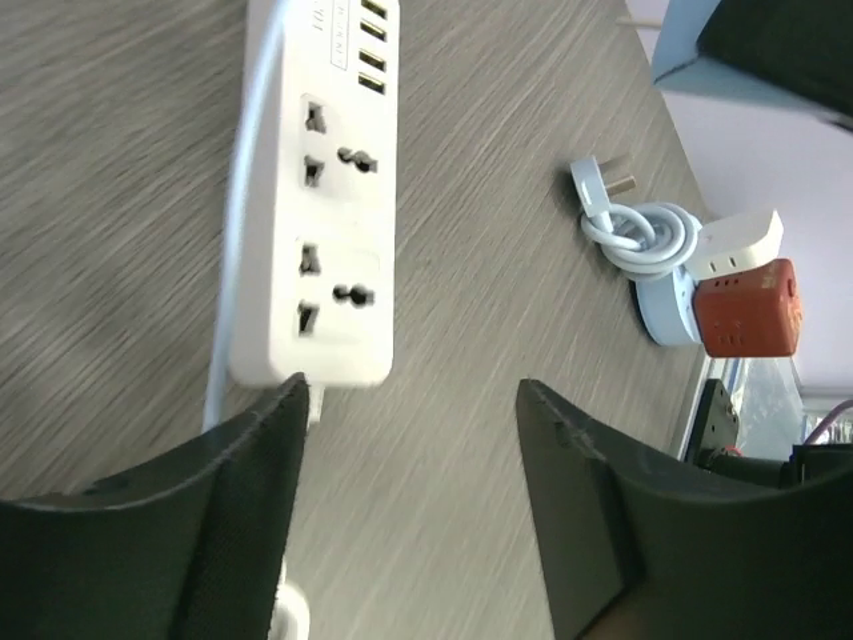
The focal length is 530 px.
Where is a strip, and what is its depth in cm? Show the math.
Location: (323, 200)
Edge pixels: (225, 211), (395, 218)
Size in the image = sqrt((395 - 225)^2 + (218 - 211)^2) = 170 px
Actual size ≈ 6.0 cm
Depth = focal length * actual size / size in the image = 530 * 6.0 / 170 = 18.7 cm
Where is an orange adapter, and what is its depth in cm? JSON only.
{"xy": [747, 307], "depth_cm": 36.7}
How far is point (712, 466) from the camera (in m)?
0.427
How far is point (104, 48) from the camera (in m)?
0.161
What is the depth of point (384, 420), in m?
0.224
